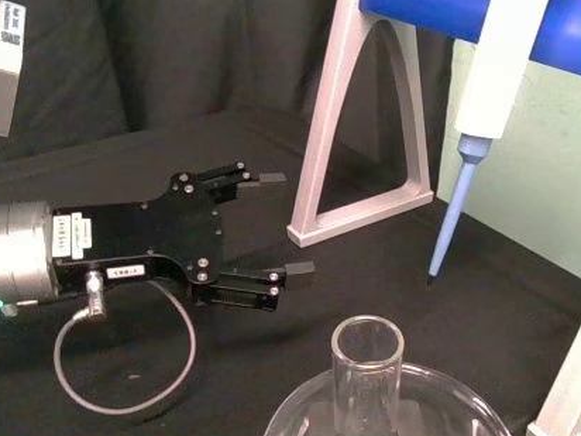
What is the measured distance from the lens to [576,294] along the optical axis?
459 millimetres

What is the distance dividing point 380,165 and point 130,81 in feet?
1.128

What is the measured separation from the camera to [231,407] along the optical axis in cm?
36.7

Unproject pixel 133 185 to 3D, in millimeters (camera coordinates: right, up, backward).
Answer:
(-177, 36, -643)

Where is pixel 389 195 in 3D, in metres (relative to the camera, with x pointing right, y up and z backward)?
(0.106, 0.024, -0.588)

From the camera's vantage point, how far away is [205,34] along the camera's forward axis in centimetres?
75.6

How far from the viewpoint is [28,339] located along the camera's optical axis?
42.5cm

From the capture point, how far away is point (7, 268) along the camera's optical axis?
30.4cm

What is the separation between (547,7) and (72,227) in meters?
0.296

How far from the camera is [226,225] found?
0.562 m

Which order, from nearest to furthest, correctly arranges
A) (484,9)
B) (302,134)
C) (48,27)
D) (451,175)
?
(484,9) < (48,27) < (302,134) < (451,175)

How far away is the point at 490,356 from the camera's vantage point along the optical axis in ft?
1.322

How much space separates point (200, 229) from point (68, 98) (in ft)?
1.431

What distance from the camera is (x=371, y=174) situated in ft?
2.135

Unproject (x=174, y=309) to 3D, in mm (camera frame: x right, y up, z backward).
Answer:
(-93, -74, -449)

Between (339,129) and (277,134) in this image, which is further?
(339,129)

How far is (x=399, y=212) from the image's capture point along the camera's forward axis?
57.8 centimetres

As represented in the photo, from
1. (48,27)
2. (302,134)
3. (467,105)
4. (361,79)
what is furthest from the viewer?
(361,79)

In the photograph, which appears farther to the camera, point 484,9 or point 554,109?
point 554,109

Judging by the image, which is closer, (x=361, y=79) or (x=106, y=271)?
(x=106, y=271)

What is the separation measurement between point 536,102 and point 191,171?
497 mm

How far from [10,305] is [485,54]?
31.6cm

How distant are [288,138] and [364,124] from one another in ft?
0.727
